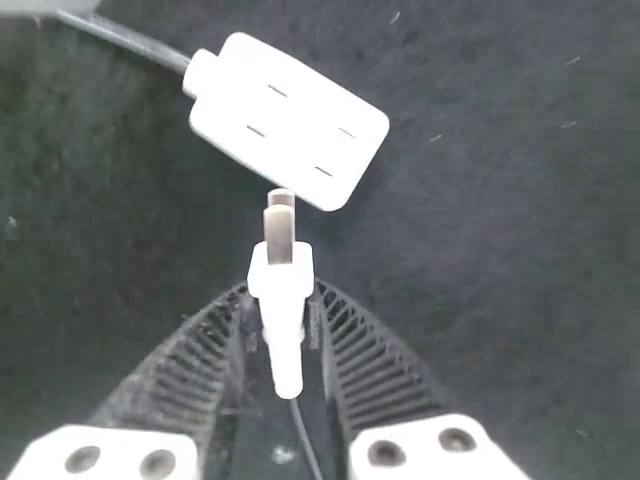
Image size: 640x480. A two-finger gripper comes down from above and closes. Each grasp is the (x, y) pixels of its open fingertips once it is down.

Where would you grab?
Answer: [[235, 203], [324, 43]]

